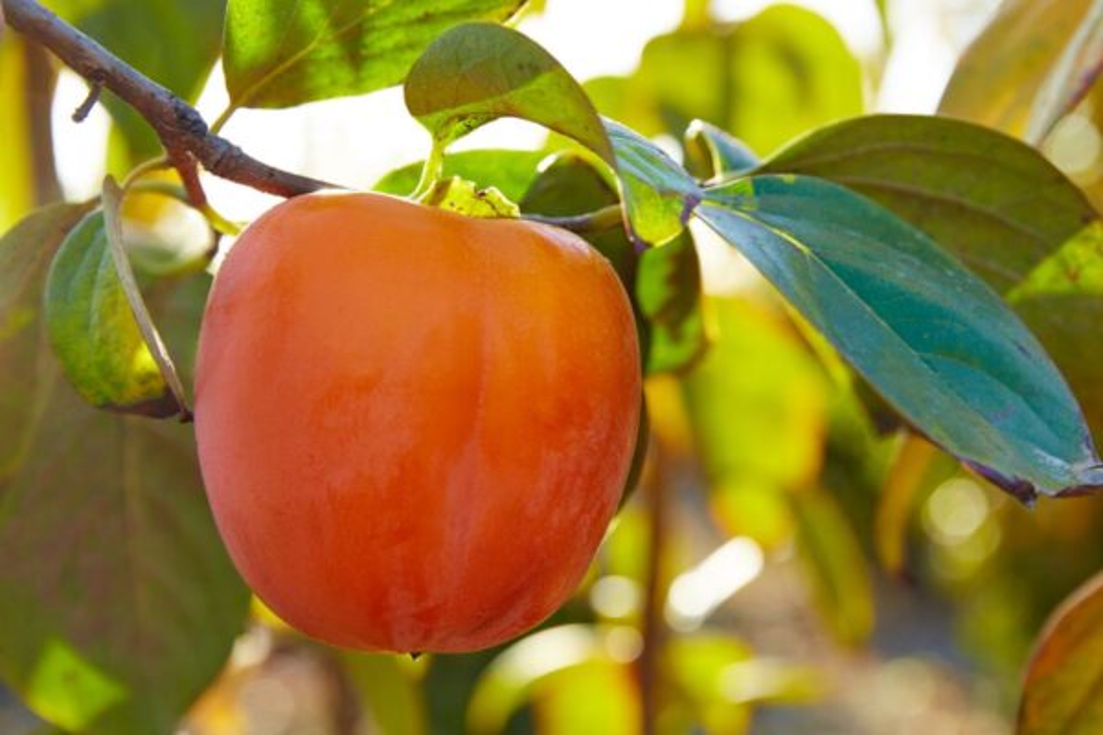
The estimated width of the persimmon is 7.5 centimetres.
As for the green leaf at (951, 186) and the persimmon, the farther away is the green leaf.
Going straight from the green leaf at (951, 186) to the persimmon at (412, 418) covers 15.7 centimetres.
